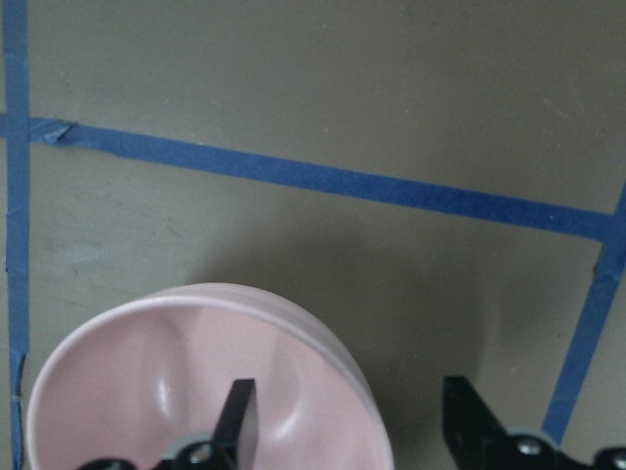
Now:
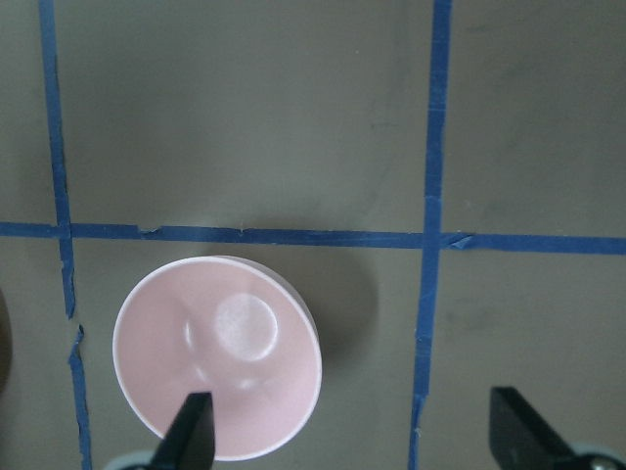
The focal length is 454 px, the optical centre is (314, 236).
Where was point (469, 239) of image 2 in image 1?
[69, 131]
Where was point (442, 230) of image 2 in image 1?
[31, 112]
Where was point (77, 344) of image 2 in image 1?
out of view
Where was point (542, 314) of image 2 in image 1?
[170, 257]
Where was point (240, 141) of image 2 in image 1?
out of view
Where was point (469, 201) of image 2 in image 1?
[67, 71]
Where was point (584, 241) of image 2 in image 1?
[225, 155]
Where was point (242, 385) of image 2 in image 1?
out of view
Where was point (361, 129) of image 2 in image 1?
out of view
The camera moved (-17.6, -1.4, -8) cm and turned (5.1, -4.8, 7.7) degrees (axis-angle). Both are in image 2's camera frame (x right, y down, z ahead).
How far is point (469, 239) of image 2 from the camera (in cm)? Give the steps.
Same point in image 1: (69, 131)
Lens distortion: small
Without the rotation = (69, 131) rotated by (-5.1, 4.8, -7.7) degrees = (110, 205)
Parallax in x = 110 - 469 = -359 px
Pixels from centre = 110 - 314 = -204 px
Depth = (focal length · move right - pixels from centre · move ahead) / parallax = (454 · (-17.6) - (-204) · (-8)) / (-359) = (-7990.4 - 1632) / (-359) = -9622.4 / (-359) = 26.8 cm
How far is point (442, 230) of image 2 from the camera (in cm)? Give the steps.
Same point in image 1: (31, 112)
Lens distortion: small
Without the rotation = (31, 112) rotated by (-5.1, 4.8, -7.7) degrees = (75, 193)
Parallax in x = 75 - 442 = -367 px
Pixels from centre = 75 - 314 = -239 px
Depth = (focal length · move right - pixels from centre · move ahead) / parallax = (454 · (-17.6) - (-239) · (-8)) / (-367) = (-7990.4 - 1912) / (-367) = -9902.4 / (-367) = 27.0 cm
